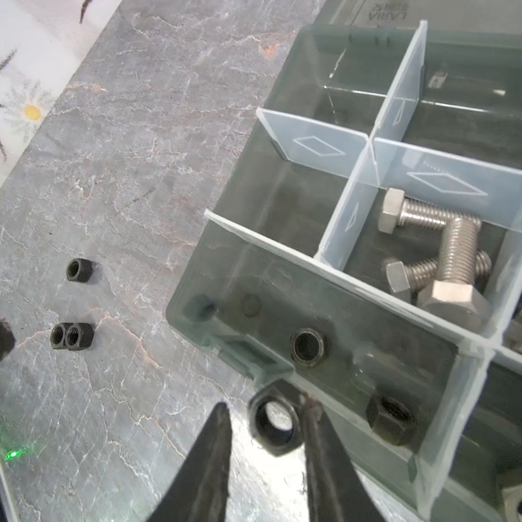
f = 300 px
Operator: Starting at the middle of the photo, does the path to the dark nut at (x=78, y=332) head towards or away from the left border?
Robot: towards
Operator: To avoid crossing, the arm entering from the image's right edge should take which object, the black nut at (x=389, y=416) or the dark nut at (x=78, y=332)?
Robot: the black nut
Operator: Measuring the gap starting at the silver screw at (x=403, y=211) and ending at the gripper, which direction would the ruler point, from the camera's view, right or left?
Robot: left
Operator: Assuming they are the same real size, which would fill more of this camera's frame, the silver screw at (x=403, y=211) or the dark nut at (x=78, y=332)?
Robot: the silver screw
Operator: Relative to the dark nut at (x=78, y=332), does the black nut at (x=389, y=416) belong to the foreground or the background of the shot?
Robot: the foreground
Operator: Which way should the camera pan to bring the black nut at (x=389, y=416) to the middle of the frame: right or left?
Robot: right
